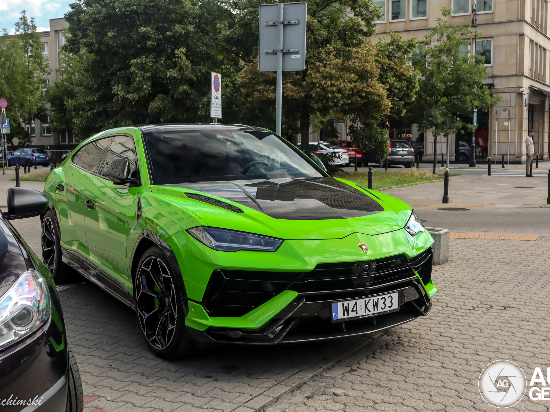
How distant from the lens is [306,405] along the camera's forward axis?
132 inches

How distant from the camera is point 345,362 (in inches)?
159

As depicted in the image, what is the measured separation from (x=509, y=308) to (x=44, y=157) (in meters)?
45.5

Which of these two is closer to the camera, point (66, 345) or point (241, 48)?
point (66, 345)

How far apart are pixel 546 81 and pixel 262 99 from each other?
1256 inches

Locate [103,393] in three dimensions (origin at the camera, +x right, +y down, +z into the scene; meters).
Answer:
(-1.00, 1.10, 3.54)

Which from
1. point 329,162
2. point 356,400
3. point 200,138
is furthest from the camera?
point 329,162

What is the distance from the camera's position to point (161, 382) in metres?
3.71

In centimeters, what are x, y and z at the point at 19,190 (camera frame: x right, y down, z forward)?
(-147, -9, 348)

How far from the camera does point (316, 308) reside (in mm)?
3581

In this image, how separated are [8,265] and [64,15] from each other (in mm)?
33555

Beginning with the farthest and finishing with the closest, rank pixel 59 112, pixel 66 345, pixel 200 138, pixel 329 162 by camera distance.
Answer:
1. pixel 59 112
2. pixel 329 162
3. pixel 200 138
4. pixel 66 345

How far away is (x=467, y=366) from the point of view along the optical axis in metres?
3.99

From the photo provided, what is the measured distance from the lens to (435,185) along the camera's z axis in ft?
71.2

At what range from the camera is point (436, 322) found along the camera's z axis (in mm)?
5026

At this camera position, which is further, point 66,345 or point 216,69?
point 216,69

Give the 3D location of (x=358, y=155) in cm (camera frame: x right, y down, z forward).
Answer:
(482, -296, 3540)

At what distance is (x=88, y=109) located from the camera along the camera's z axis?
31.6m

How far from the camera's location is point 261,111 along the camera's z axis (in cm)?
2679

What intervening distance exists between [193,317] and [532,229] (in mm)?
8694

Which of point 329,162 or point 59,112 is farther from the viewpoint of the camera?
point 59,112

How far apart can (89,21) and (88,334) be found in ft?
93.6

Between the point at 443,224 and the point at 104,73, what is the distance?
24.1 meters
